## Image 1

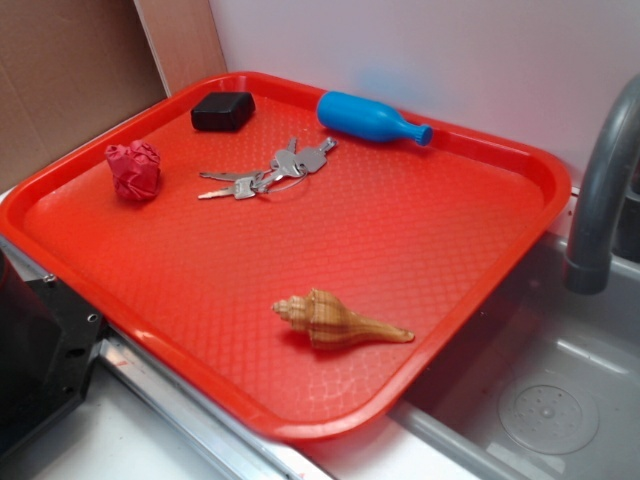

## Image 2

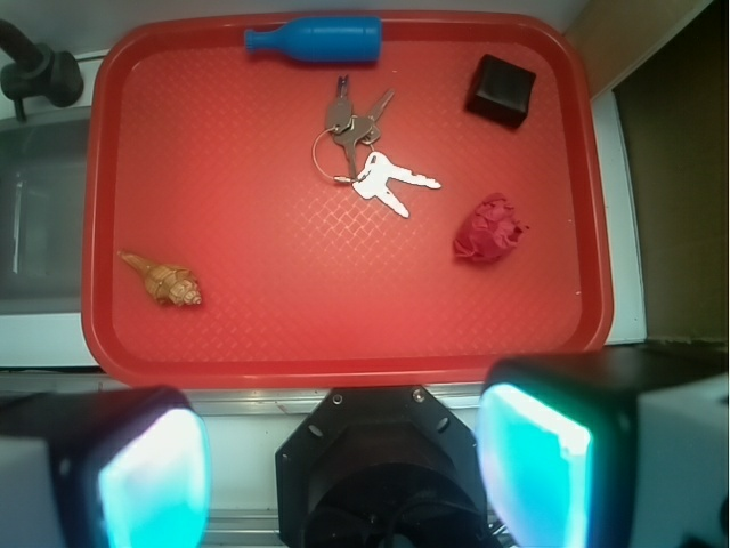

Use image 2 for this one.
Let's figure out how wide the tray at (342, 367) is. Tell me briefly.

Best guess: 26.6 cm.

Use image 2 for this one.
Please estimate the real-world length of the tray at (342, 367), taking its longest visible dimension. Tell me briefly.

Roughly 42.2 cm at its longest.

